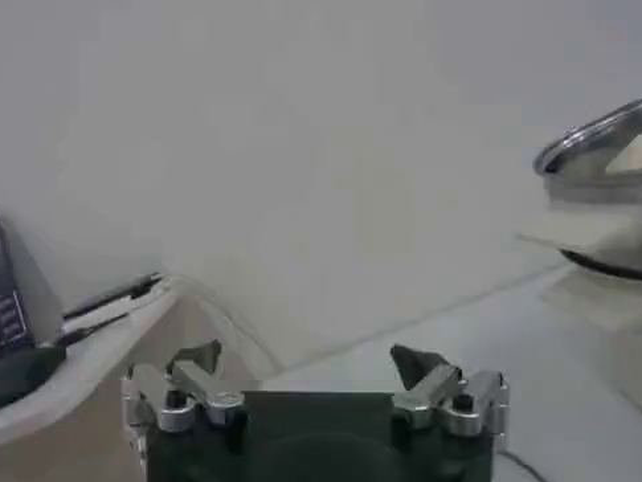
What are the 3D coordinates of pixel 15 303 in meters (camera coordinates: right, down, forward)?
(-0.508, 0.105, 0.682)

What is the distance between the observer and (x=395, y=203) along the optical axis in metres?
0.678

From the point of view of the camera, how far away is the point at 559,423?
1.354ft

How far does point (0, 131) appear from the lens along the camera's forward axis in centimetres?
68.0

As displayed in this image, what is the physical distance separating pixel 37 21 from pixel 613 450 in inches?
34.91

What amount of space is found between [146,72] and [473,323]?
24.11 inches

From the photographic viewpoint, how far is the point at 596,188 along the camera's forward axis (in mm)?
296

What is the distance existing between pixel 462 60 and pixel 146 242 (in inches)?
22.01

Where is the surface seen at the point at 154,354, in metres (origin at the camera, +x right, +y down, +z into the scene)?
(-0.296, 0.201, 0.750)

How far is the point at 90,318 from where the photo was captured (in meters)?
0.641

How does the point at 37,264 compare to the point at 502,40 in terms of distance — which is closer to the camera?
the point at 502,40

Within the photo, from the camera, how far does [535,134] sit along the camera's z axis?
64.7 cm

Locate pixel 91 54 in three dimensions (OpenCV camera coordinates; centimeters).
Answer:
(-35.6, -28.9, 64.9)

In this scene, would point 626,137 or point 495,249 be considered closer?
point 626,137

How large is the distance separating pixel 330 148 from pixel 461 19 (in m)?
0.248

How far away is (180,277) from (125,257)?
0.102 m

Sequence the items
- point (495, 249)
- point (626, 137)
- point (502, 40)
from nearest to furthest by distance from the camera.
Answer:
point (626, 137) → point (502, 40) → point (495, 249)

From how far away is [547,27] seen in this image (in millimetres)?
611

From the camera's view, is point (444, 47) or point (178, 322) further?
point (178, 322)

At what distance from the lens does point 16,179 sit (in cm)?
69.6

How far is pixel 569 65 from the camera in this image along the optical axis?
621 millimetres

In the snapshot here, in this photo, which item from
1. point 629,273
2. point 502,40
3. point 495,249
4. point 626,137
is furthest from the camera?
point 495,249

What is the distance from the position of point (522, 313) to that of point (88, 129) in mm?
705
